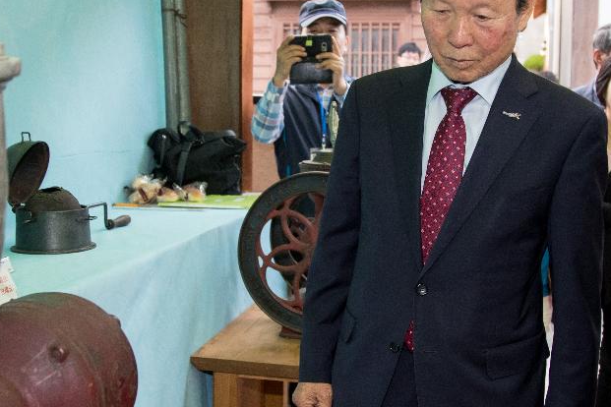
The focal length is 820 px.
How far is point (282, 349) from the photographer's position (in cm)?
256

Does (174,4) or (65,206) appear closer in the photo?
(65,206)

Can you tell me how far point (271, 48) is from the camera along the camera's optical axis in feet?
32.6

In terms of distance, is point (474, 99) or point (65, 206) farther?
point (65, 206)

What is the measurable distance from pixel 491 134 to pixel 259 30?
338 inches

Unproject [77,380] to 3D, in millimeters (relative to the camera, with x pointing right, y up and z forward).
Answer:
(-226, -176, 814)

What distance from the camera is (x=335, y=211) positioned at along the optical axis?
177cm

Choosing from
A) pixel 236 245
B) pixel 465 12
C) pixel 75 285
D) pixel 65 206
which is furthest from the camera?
pixel 236 245

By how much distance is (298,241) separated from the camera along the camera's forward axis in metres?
2.53

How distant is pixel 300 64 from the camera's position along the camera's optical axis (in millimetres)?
3314

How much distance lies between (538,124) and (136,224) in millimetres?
1646

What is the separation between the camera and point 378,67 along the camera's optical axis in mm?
9549

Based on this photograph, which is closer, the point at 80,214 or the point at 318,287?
the point at 318,287

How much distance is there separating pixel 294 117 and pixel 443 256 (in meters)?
2.21

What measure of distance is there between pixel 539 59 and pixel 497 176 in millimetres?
5736

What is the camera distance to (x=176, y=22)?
415cm

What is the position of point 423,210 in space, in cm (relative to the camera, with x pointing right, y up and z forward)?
(24, -1, 167)

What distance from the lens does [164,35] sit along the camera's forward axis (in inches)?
162

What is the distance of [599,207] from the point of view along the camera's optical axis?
163 centimetres

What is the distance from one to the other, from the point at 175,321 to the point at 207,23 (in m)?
2.27

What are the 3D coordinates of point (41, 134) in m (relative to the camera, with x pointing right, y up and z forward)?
(-0.94, 0.25, 2.93)

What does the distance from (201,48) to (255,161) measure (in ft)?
5.36

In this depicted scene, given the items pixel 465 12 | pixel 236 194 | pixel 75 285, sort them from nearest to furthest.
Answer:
pixel 465 12
pixel 75 285
pixel 236 194
